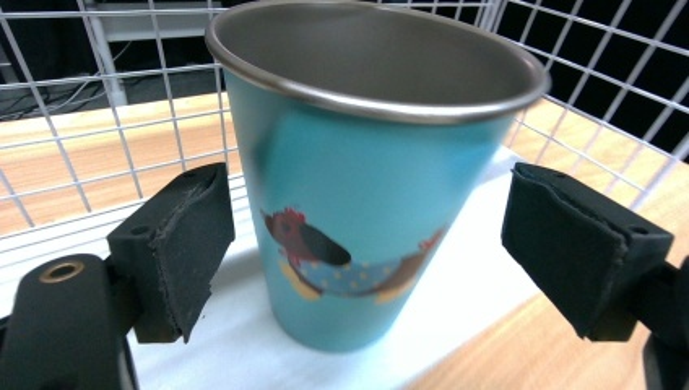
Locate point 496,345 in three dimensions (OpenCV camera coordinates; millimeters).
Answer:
(74, 73, 171)

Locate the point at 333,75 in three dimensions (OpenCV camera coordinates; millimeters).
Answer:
(-4, -46, 136)

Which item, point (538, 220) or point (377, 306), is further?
point (377, 306)

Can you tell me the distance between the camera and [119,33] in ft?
4.732

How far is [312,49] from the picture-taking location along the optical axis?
0.425ft

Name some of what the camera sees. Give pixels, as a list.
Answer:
- wire rack (98, 122)

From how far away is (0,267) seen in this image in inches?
6.14

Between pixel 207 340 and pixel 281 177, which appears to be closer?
pixel 281 177

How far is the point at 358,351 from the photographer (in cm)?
14.7

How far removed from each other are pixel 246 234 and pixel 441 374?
0.116 meters

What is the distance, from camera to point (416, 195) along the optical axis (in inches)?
3.32

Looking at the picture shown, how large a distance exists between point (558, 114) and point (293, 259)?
0.421 metres

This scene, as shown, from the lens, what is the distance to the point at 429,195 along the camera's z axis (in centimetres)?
8.6

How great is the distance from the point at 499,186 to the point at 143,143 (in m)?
0.267

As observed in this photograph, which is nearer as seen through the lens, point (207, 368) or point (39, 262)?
point (207, 368)

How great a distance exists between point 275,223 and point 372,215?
3.0cm

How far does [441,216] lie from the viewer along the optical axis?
0.314ft

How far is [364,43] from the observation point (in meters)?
0.133
